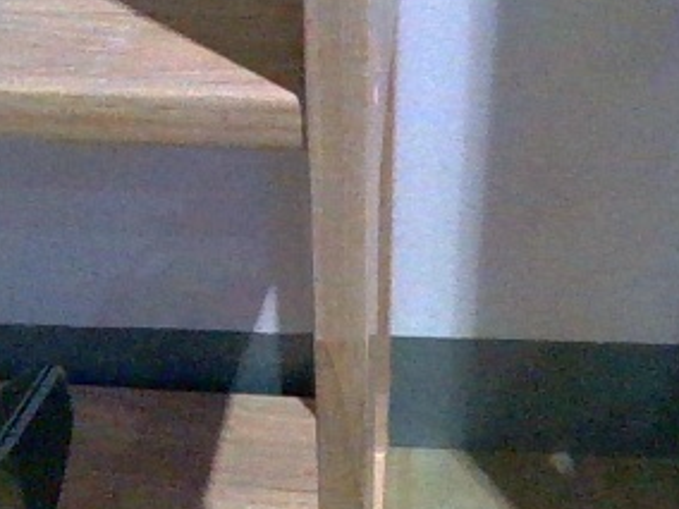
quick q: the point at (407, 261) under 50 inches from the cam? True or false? True.
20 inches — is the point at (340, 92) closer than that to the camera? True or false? True.
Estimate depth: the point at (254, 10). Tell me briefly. Roughly 12.4 inches from the viewpoint.
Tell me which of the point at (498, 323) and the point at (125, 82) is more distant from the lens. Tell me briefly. Farther: the point at (498, 323)
